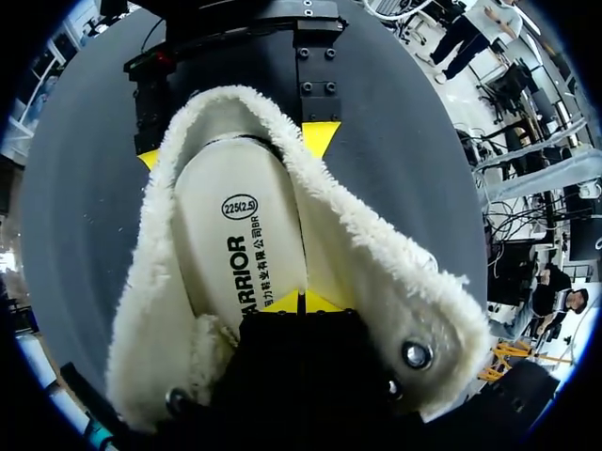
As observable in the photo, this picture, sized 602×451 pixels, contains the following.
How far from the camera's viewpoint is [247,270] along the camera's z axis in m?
0.086

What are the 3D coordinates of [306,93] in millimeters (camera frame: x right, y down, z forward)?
(2, -66, 87)

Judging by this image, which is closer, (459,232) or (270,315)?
(270,315)

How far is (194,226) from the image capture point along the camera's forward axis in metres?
0.077

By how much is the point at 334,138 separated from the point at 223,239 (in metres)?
0.100

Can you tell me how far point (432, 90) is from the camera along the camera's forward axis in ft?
0.539

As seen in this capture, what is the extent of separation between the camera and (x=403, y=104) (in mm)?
149

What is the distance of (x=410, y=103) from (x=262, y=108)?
15.9cm

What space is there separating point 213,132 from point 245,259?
66 mm

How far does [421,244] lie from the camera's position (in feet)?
0.448

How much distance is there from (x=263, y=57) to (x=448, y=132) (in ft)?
0.660

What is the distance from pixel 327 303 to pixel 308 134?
8.3 cm

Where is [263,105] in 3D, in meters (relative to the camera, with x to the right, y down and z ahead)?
(-0.018, -0.053, 0.078)

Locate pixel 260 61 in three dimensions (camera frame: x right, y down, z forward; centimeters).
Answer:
(-3.7, -13.7, 12.7)

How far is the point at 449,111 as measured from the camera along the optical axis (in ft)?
4.170

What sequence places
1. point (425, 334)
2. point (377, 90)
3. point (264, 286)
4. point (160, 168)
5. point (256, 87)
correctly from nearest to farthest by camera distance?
1. point (425, 334)
2. point (160, 168)
3. point (264, 286)
4. point (256, 87)
5. point (377, 90)

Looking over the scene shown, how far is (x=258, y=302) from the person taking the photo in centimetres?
8.6

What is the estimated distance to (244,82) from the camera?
12.3cm

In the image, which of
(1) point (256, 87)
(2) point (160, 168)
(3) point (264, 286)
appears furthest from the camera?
(1) point (256, 87)

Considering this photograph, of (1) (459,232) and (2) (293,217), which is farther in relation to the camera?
(1) (459,232)

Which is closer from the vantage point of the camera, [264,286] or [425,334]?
[425,334]

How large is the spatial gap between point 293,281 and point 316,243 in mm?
22

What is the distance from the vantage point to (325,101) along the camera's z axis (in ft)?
0.293
